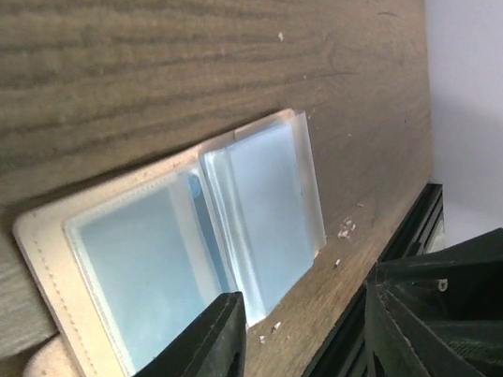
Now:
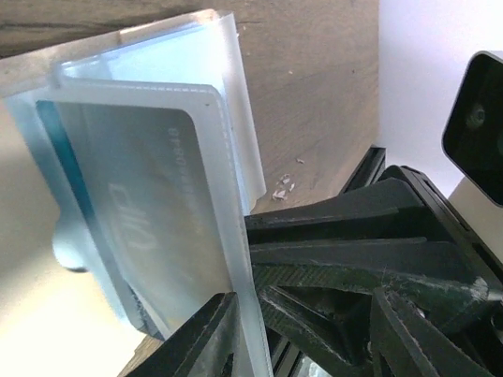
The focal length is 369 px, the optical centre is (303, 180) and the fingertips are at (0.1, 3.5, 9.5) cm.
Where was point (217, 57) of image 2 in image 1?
[294, 143]
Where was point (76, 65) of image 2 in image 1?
[212, 154]
